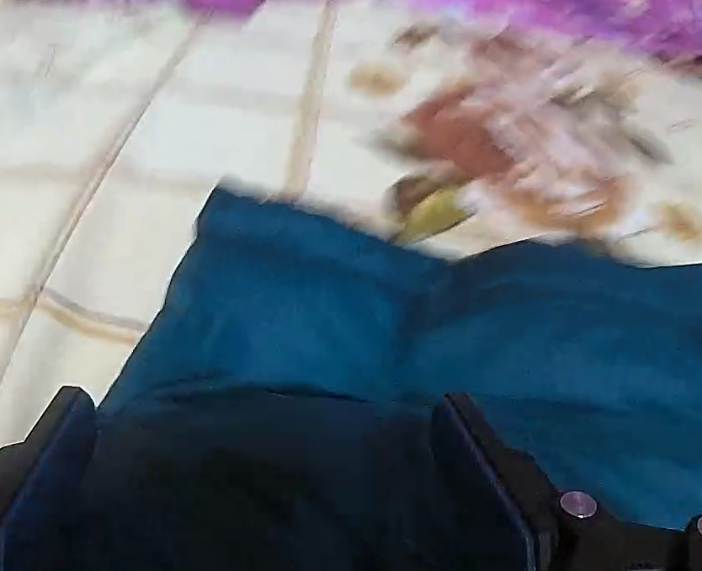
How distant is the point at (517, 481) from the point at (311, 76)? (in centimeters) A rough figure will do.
33 cm
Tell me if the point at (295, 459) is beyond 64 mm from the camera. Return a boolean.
true
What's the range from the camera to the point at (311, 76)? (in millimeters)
348 mm
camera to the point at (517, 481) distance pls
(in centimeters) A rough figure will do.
8 cm
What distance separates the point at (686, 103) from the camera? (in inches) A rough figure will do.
19 in
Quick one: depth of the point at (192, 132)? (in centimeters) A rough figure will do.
28 cm
